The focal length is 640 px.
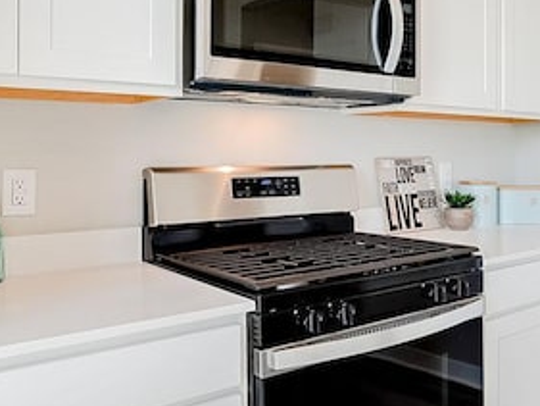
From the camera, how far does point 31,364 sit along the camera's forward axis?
1213 mm

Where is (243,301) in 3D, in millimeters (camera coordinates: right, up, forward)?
(-52, -210, 1430)

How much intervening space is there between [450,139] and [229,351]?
1677 millimetres

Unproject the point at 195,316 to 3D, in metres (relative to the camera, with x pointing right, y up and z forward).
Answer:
(-0.15, -0.23, 1.35)

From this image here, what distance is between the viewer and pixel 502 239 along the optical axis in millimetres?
2267

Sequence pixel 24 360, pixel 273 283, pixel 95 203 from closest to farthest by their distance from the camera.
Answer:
1. pixel 24 360
2. pixel 273 283
3. pixel 95 203

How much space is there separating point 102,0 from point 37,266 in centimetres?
71

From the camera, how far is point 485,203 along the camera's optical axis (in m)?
2.61

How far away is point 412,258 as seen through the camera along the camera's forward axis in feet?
5.63

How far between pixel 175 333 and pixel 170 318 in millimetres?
41

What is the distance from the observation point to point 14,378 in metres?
1.20

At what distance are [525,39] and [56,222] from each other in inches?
74.5

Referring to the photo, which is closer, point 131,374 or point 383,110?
point 131,374

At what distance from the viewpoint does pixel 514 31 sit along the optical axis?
7.96 feet

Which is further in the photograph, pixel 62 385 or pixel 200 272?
pixel 200 272

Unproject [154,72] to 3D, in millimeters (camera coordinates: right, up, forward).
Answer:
(-278, 327, 1610)

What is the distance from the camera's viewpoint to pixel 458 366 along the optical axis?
5.94 feet

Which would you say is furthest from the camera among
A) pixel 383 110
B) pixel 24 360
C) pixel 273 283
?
pixel 383 110

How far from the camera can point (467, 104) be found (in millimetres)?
2300

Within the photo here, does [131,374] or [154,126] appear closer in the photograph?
[131,374]

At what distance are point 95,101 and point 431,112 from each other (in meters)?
1.16

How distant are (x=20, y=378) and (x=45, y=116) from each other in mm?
810

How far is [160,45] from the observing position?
1.61 meters
